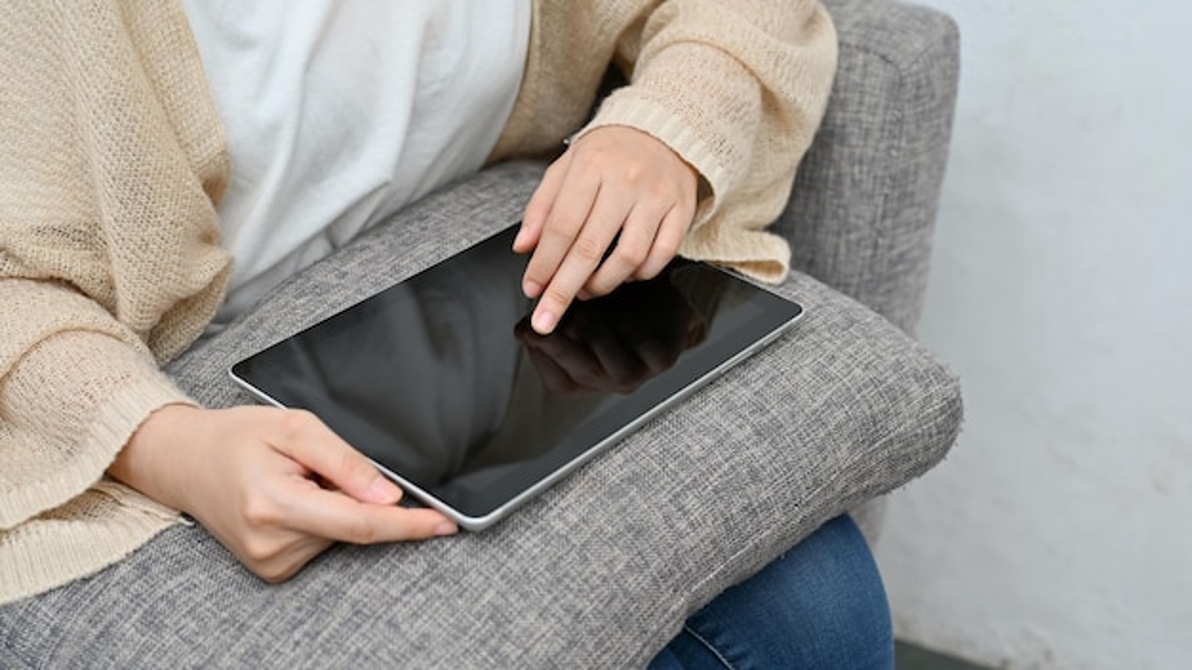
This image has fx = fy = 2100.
Operator: Roughly how far is the digital tablet seen at (505, 375) from the surface at (549, 80) in the actual scene?
(a) 19.9 centimeters
(b) 30.8 centimeters
Robot: (b)
Operator: Estimate depth: the surface at (385, 461).
(a) 21.8 centimeters
(b) 10.0 centimeters
(c) 47.4 centimeters
(d) 103.3 centimeters
Robot: (d)
Operator: What depth would a depth sensor at the camera report for the digital tablet?
(a) 47.3 centimeters
(b) 165.2 centimeters
(c) 71.7 centimeters
(d) 108.8 centimeters
Robot: (d)
Operator: I'm trying to figure out if the surface at (210, 530) or the surface at (326, 206) is closer to the camera. Which?
(a) the surface at (326, 206)
(b) the surface at (210, 530)
Robot: (b)
Operator: Report the depth value at the surface at (549, 80).
(a) 133.5 centimeters
(b) 36.2 centimeters
(c) 86.4 centimeters
(d) 55.9 centimeters
Robot: (a)
